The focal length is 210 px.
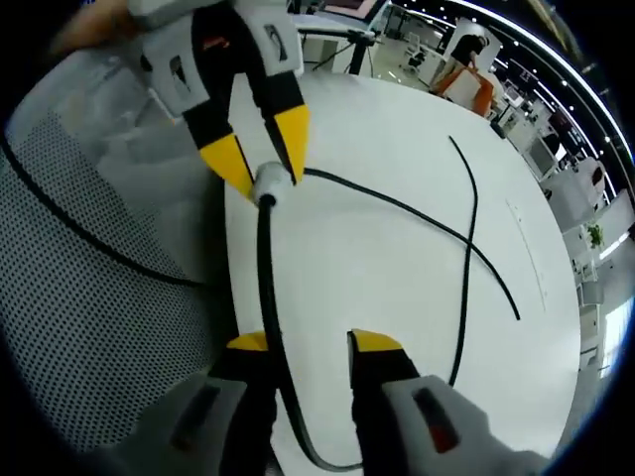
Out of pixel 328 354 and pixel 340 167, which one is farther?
pixel 340 167

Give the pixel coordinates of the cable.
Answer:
[265,283]

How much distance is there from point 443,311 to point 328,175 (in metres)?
0.22

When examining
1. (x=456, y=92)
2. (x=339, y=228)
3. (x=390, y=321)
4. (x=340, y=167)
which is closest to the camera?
(x=390, y=321)

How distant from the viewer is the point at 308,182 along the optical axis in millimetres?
248

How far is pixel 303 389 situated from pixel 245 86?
1.690ft

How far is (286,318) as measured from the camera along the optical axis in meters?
0.18

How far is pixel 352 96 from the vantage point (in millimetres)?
376

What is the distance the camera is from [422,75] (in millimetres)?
2739

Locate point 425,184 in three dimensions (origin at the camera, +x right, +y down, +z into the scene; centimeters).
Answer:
(16.7, -8.7, 29.0)

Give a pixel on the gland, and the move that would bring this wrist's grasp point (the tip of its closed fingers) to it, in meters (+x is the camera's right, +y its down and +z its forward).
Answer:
(268, 184), offset (-0.031, -0.091, -0.020)

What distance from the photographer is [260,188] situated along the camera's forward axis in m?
0.11

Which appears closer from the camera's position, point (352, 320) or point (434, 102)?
point (352, 320)

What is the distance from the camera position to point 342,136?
30.0cm

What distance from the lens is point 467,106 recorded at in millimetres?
1669

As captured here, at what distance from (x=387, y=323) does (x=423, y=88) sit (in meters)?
4.12

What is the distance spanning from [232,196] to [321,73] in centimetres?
44.0

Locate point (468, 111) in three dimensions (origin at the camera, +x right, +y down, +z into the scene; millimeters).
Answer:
(650, -558, 599)

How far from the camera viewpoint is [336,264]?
0.21 m
